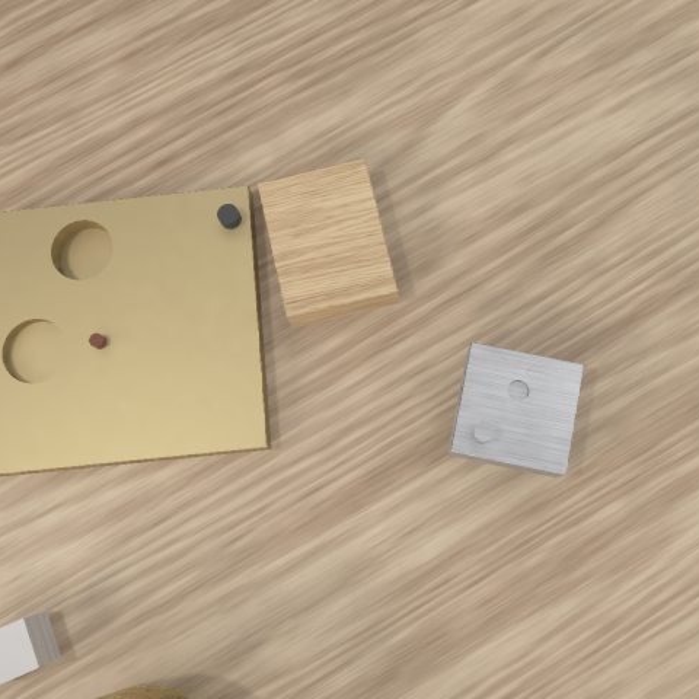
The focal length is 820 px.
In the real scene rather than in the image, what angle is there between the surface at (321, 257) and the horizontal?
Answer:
Roughly 0°
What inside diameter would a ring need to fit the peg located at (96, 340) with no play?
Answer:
Roughly 1 cm
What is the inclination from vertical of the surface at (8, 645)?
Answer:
Roughly 90°
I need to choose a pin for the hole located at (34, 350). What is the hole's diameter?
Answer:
Roughly 4 cm
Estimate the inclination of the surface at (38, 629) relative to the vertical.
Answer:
Roughly 0°
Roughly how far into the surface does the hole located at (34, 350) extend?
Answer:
Roughly 1 cm
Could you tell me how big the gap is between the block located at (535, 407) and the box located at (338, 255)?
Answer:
Roughly 6 cm
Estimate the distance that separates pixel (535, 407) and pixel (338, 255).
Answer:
Roughly 15 cm
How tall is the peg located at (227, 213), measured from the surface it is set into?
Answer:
Roughly 1 cm
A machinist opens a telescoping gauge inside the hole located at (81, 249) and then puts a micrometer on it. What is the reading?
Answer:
Roughly 4 cm
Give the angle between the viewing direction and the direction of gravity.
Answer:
Roughly 12°
